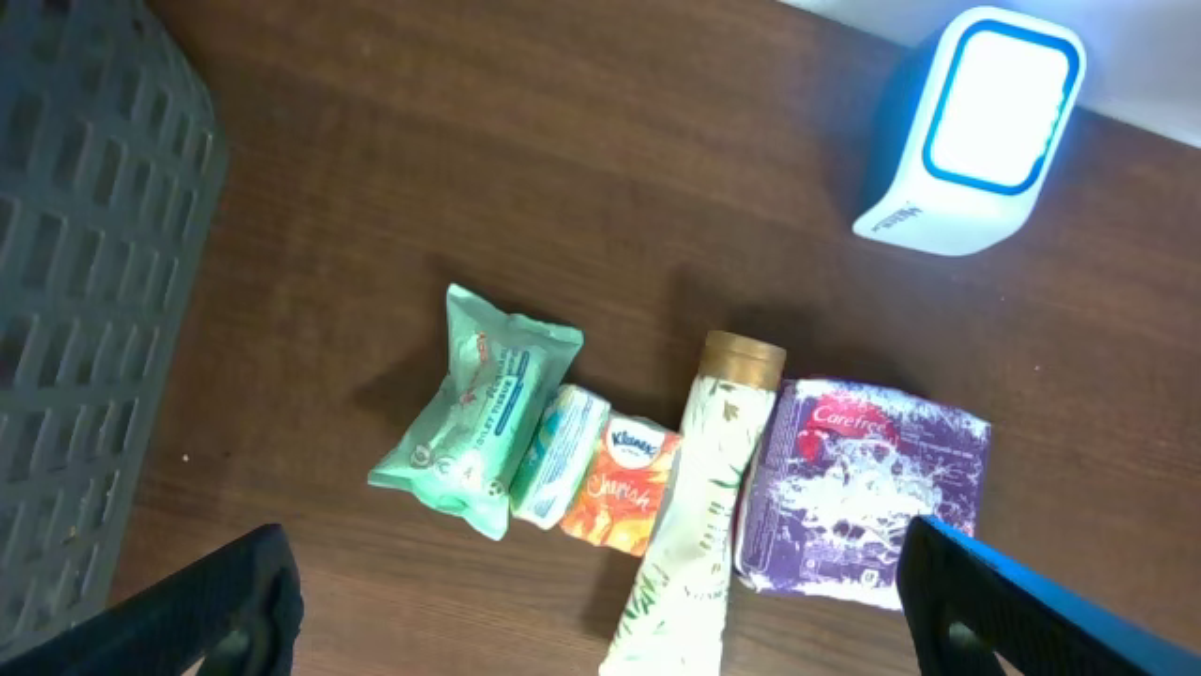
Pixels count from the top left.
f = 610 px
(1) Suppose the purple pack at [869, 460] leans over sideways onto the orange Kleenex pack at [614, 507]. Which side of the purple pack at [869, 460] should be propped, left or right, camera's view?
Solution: left
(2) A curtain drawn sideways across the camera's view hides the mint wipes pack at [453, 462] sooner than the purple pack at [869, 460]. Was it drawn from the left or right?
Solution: left
